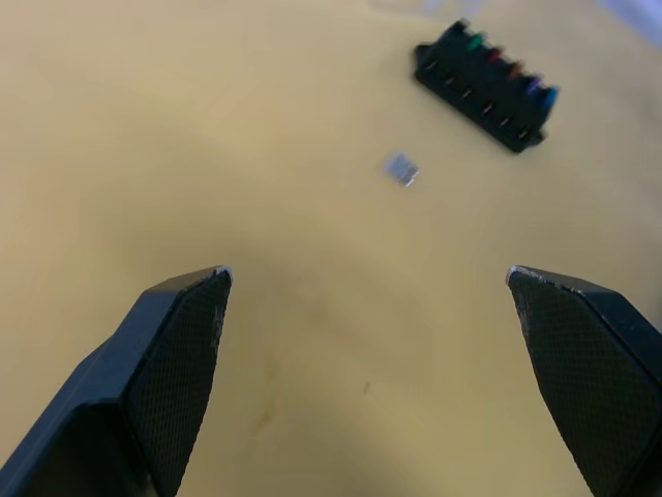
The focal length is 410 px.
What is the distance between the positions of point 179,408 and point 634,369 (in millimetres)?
74

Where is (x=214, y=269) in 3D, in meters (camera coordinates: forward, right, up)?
(0.092, -0.026, -0.005)

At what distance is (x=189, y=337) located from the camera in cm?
7.6

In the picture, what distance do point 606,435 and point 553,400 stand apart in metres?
0.016

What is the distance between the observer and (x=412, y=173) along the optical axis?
226 mm

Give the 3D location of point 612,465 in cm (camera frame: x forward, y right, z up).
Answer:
(6.5, 4.6, -3.5)

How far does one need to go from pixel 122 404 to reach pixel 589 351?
0.248 feet

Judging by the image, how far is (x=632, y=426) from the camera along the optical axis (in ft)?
0.200

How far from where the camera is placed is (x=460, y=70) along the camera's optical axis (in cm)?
25.1

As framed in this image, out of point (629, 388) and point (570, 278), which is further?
point (570, 278)

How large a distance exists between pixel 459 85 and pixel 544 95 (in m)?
0.054

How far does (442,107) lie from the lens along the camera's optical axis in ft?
0.875

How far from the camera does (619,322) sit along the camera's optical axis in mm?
68

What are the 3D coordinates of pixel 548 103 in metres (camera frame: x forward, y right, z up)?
(0.253, 0.137, 0.089)

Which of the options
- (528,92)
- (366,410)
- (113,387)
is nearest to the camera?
(113,387)

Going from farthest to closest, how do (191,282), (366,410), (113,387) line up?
(366,410) → (191,282) → (113,387)

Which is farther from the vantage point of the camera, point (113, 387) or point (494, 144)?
point (494, 144)

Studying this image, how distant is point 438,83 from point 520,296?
0.195 meters

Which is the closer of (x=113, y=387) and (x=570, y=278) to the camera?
(x=113, y=387)

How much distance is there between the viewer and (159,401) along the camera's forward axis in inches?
2.57

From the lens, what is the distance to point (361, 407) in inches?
5.38

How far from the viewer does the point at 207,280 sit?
0.275 ft
